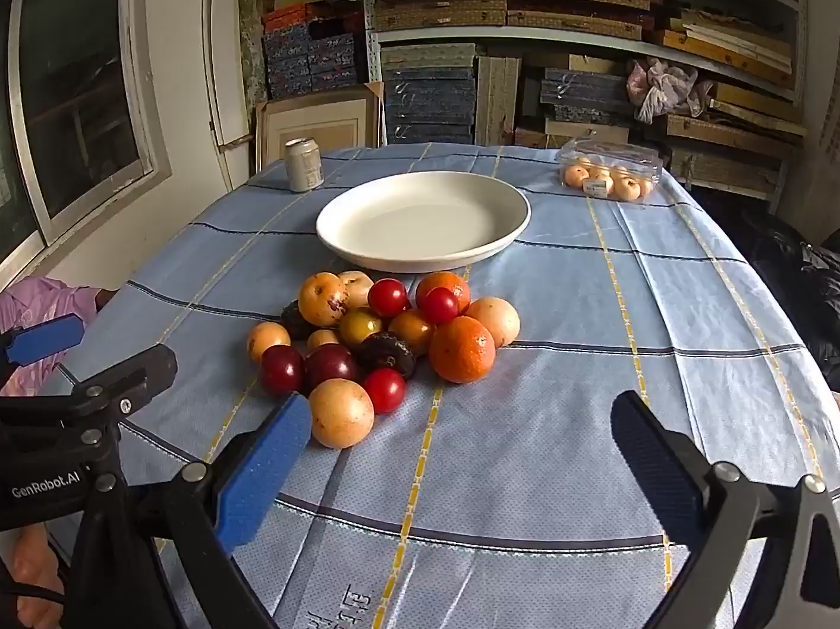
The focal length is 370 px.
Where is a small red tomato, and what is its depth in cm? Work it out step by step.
Pixel: (384, 385)
Opposite edges: (377, 368), (395, 408)
Apparent size = √((395 - 377)² + (408 - 368)²) = 44 px
Physical size ≈ 3.0 cm
Distance from the camera = focal length × physical size / apparent size = 370 × 3.0 / 44 = 25.2 cm
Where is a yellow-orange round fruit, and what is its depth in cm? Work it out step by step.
Pixel: (463, 345)
Opposite edges: (432, 366), (491, 336)
Apparent size = √((491 - 432)² + (366 - 336)²) = 66 px
Physical size ≈ 4.7 cm
Distance from the camera = focal length × physical size / apparent size = 370 × 4.7 / 66 = 26.3 cm
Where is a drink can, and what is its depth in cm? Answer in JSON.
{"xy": [302, 155], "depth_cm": 55.0}
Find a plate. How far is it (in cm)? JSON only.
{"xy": [440, 219], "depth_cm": 46.9}
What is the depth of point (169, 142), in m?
1.030
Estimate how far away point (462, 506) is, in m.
0.192
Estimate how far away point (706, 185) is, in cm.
122.8
